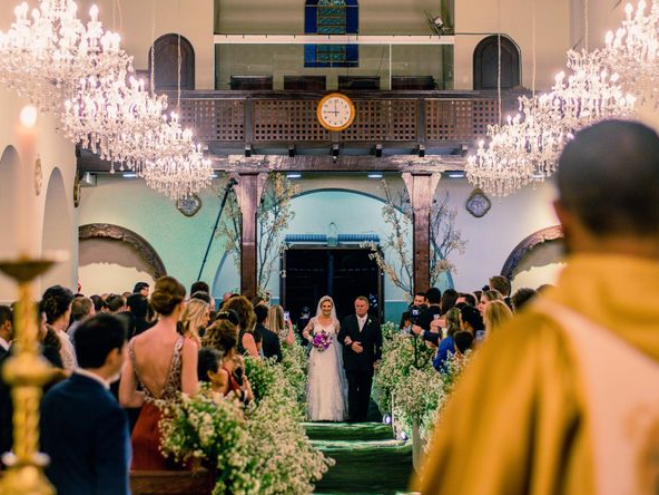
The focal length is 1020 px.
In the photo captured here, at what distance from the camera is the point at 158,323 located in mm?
6200

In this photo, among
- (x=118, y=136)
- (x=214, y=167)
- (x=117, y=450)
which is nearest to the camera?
(x=117, y=450)

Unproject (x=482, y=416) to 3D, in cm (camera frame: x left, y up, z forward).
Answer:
(-27, -30, 180)

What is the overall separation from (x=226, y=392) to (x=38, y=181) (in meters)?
11.0

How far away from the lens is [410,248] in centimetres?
2428

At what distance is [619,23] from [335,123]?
569cm

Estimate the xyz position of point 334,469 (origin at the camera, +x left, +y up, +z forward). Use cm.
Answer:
(-5, -238, 1093)

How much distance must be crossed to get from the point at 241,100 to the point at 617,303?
61.0 feet

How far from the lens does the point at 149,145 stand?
15.3m

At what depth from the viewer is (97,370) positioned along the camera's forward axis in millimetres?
3903

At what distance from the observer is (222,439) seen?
17.7ft

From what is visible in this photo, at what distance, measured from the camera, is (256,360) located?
29.0 feet

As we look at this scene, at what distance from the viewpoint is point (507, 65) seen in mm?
22267

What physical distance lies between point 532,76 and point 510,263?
13.6 feet

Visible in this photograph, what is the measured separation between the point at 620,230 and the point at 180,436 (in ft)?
12.8

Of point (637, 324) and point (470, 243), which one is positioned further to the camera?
point (470, 243)

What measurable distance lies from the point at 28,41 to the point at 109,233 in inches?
448

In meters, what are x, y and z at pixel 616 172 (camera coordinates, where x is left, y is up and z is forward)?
(-0.54, 0.14, 1.93)

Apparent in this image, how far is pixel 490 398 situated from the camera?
1.80 m

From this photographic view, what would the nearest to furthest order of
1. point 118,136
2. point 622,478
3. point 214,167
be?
point 622,478 < point 118,136 < point 214,167

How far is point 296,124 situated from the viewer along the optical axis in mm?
19926

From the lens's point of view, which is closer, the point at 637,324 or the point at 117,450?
the point at 637,324
